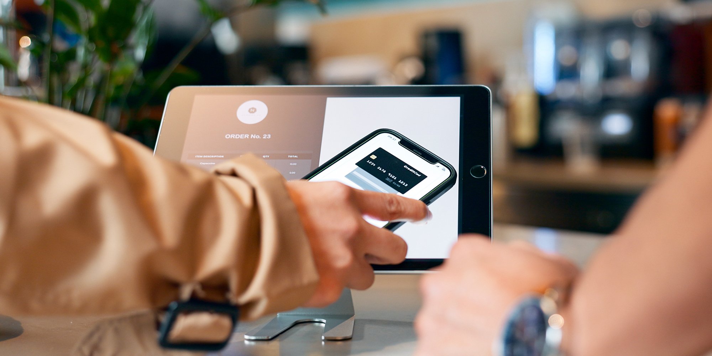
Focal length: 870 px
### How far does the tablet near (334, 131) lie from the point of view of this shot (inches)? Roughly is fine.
The tablet near (334, 131) sits about 26 inches away.

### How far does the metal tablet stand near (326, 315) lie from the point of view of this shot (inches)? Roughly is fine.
The metal tablet stand near (326, 315) sits about 24 inches away.

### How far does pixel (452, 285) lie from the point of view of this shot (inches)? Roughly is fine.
Pixel (452, 285) sits about 19 inches away.

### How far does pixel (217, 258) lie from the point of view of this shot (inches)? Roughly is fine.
Pixel (217, 258) sits about 19 inches away.

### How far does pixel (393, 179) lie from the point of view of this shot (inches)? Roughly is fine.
Pixel (393, 179) sits about 25 inches away.

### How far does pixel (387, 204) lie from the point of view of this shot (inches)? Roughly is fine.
Pixel (387, 204) sits about 21 inches away.

